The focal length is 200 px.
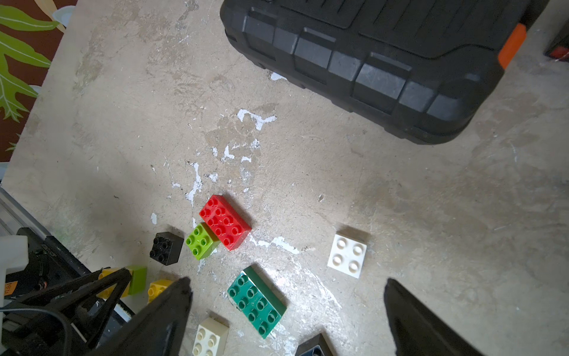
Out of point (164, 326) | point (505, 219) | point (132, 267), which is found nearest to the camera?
point (164, 326)

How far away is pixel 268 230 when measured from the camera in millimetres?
251

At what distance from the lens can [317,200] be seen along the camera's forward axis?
0.238m

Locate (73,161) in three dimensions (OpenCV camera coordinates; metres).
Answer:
(-0.404, -0.027, 0.384)

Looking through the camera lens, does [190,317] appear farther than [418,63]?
Yes

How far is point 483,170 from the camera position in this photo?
19.5 centimetres

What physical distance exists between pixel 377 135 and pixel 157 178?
0.321 m

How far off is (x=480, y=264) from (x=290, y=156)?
0.213 meters

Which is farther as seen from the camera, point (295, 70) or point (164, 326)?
point (295, 70)

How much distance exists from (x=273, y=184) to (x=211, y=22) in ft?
0.904

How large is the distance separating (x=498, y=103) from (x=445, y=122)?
0.351 ft

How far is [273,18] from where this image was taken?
7.80 inches

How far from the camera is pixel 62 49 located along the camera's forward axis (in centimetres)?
45.0

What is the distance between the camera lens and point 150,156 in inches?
12.86

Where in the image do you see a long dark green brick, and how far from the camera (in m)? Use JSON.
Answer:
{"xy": [257, 303], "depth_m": 0.219}

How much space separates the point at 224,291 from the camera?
0.257 m

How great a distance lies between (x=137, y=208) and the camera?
31.9 centimetres

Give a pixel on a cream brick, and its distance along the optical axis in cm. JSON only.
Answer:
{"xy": [210, 337], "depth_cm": 23.3}

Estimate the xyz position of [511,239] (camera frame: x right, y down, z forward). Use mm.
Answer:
(209, 53, 182)

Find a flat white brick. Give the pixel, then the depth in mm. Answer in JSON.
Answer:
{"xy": [347, 259], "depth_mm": 201}
